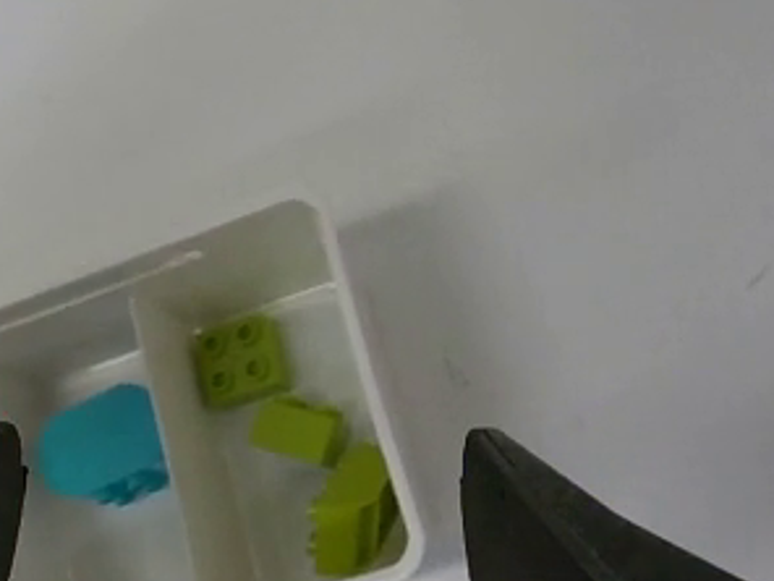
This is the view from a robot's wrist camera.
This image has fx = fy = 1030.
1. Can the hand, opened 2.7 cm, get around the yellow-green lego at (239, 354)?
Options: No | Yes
No
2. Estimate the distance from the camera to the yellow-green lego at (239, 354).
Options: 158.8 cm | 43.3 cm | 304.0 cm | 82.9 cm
43.3 cm
